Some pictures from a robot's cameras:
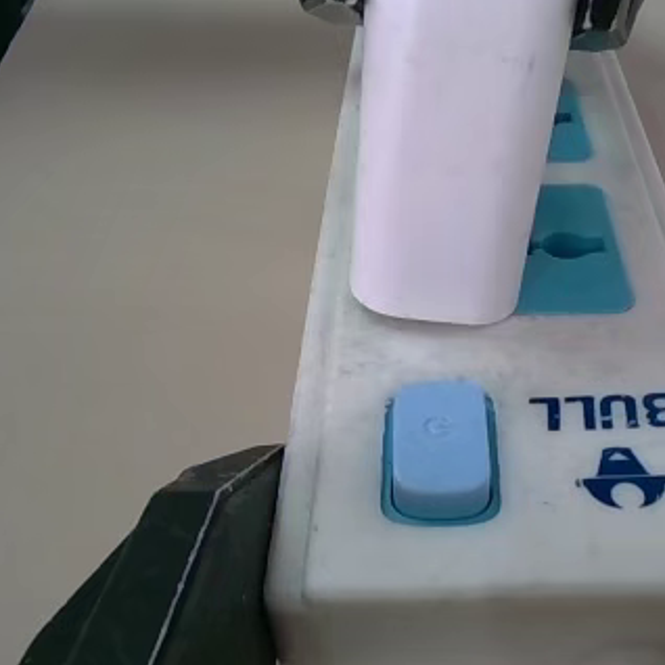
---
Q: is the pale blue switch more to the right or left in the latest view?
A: Right
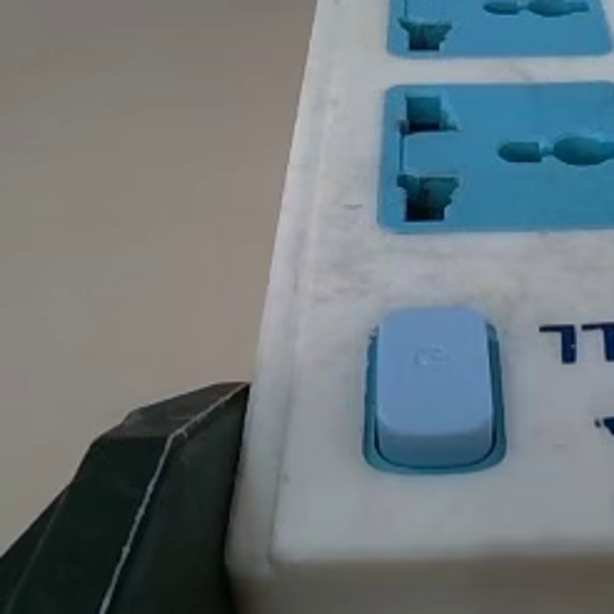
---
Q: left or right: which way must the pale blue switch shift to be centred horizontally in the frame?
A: Left
